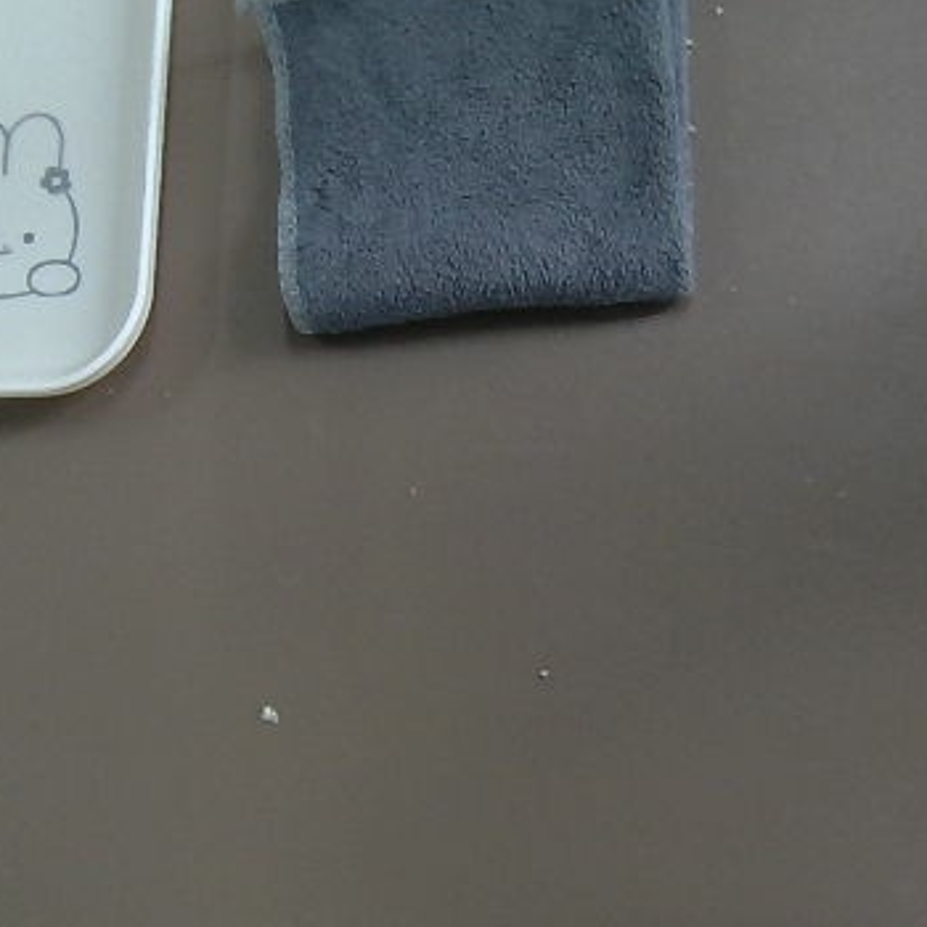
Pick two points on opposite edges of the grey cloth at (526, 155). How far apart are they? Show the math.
True size ≈ 12.4 cm
Opposite edges: (282, 164), (690, 150)
Apparent size = √((690 − 282)² + (164 − 150)²) = 408 px
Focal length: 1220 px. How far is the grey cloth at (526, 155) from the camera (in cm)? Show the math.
Depth = focal length × true size / apparent size = 1220 × 12.4 / 408 = 37.1 cm
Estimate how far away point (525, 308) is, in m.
0.369
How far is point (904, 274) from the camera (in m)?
0.350
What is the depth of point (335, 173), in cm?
37.3
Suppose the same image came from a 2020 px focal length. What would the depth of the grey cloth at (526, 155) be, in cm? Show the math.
Depth = focal length × true size / apparent size = 2020 × 12.4 / 408 = 61.4 cm
